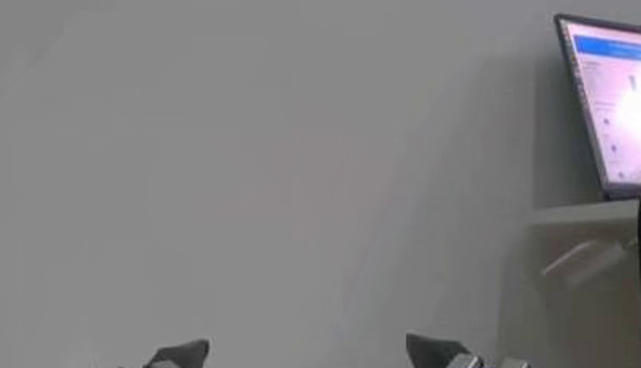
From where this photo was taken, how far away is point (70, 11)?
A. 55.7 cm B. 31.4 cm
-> A.
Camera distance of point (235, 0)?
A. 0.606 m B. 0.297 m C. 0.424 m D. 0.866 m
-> A.
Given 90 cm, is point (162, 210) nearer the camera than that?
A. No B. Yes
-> B.
